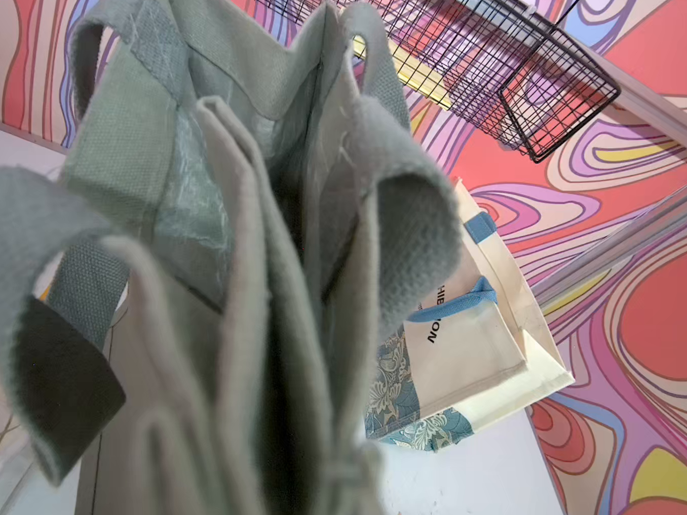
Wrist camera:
(1) Say whether the spot at <620, 442> sits closer to the lens than the spot at <522, 265> does.
Solution: Yes
(2) Please tell me the depth of the spot at <659, 15> as seen from the camera. (in inches) No need to be exact.
Solution: ~19 in
(3) What is the distance between the camera and the spot at <681, 82>? (in inches) No need to be exact.
Solution: ~22 in
(4) From this vantage point, how far off is the spot at <568, 459>? (in inches) No need to be exact.
Solution: ~28 in
(5) Depth-wise, which is further back, the spot at <611, 473> or the spot at <112, 67>?
Solution: The spot at <611, 473>
(6) Give an estimate of the distance between the spot at <112, 67> and the spot at <681, 82>. (in inches) No need to be exact.
Solution: ~29 in
